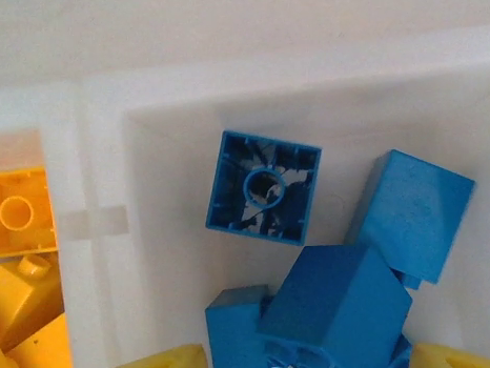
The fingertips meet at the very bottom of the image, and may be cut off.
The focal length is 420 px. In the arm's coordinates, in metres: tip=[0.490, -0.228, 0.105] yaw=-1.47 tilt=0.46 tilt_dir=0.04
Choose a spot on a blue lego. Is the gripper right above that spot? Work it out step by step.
Blue lego: pixel (266, 176)
Spot straight below the gripper: (304, 326)
Gap right in the image: about -0.011 m
Gap up in the image: about 0.047 m
Image right, in the arm's axes = (cos(yaw), sin(yaw)) = (cos(-1.47), sin(-1.47)) = (0.101, -0.995)
Image up, in the arm's axes = (-sin(yaw), cos(yaw)) = (0.995, 0.101)
Move = gap right * image right + gap up * image up = -0.011 * (0.101, -0.995) + 0.047 * (0.995, 0.101) = (0.046, 0.016) m
Goal = tip + move = (0.490, -0.228) + (0.046, 0.016) = (0.536, -0.212) m
Distance to move = sqrt(0.046^2 + 0.016^2) = 0.049 m
Lined up (within 0.02 m)? 0.049 >= 0.02, so no
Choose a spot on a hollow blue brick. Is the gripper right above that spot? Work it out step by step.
Hollow blue brick: pixel (334, 318)
Spot straight below the gripper: (304, 326)
Gap right in the image: about 0.009 m
Gap up in the image: about 0.003 m
Image right, in the arm's axes = (cos(yaw), sin(yaw)) = (cos(-1.47), sin(-1.47)) = (0.101, -0.995)
Image up, in the arm's axes = (-sin(yaw), cos(yaw)) = (0.995, 0.101)
Move = gap right * image right + gap up * image up = 0.009 * (0.101, -0.995) + 0.003 * (0.995, 0.101) = (0.004, -0.009) m
Goal = tip + move = (0.490, -0.228) + (0.004, -0.009) = (0.494, -0.237) m
Distance to move = sqrt(0.004^2 + (-0.009)^2) = 0.010 m
Lined up (within 0.02 m)? 0.010 < 0.02, so yes
